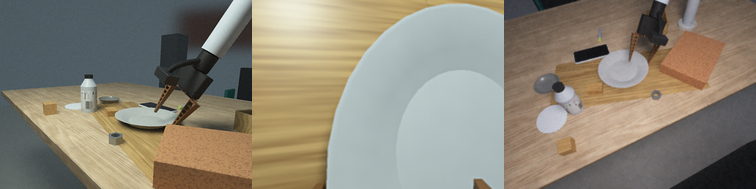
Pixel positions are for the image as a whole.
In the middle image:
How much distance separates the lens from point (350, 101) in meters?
0.122

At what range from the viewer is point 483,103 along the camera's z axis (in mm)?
172

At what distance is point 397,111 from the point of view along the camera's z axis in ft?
0.480

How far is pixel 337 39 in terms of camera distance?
0.145 meters

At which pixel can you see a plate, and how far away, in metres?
(447, 133), 0.159 metres

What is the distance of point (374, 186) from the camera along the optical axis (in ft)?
0.432

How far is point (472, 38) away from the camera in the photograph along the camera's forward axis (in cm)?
16.4

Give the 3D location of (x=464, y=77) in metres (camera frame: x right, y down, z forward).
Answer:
(0.064, -0.013, 0.169)

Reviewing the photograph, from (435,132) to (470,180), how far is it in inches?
1.59

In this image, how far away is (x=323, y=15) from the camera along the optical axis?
0.144m

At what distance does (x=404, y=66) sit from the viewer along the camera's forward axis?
0.476 feet

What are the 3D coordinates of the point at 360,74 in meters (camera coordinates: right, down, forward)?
(-0.009, -0.011, 0.125)
